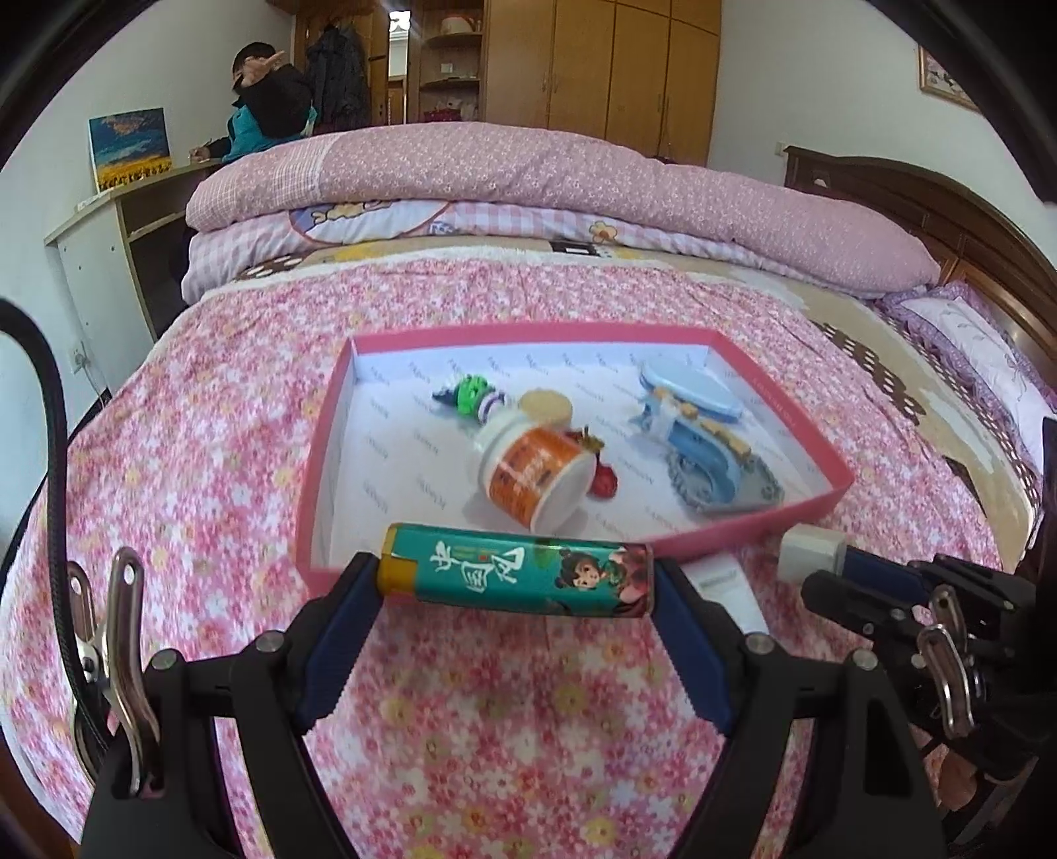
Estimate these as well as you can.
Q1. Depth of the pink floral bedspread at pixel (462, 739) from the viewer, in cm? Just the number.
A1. 12.1

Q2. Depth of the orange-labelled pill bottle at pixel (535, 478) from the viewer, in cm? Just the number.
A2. 15.0

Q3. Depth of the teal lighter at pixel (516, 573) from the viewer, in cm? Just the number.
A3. 10.5

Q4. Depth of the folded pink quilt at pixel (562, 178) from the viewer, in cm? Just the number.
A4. 54.7

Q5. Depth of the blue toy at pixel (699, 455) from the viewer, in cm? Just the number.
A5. 20.1

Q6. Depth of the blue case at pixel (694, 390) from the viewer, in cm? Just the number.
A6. 24.5

